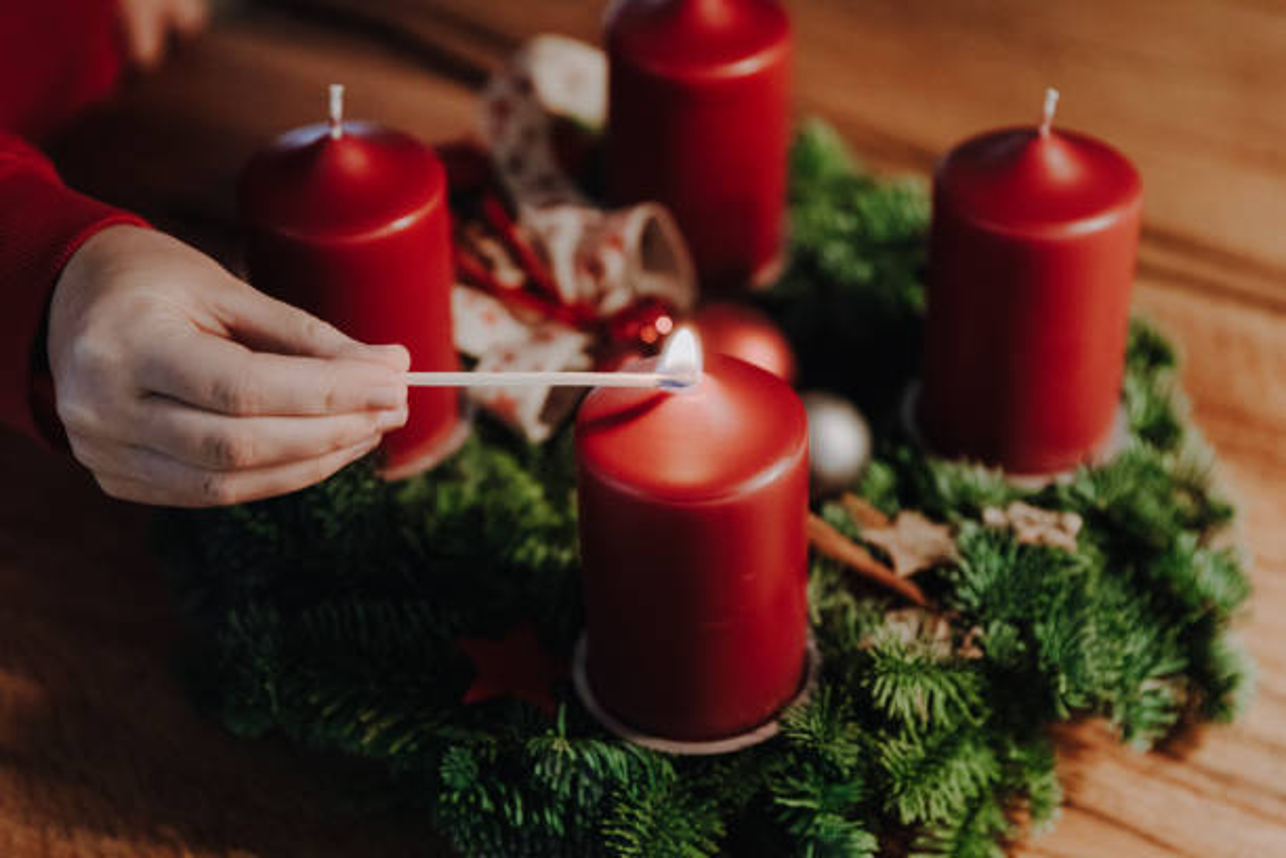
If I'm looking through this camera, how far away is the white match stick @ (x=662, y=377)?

Approx. 58.2 cm

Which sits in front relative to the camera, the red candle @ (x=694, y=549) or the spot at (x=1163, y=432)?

The red candle @ (x=694, y=549)

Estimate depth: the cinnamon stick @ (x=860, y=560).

Approx. 65.7 cm

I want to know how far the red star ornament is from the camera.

Approx. 62.7 cm

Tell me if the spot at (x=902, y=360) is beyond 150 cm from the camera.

No

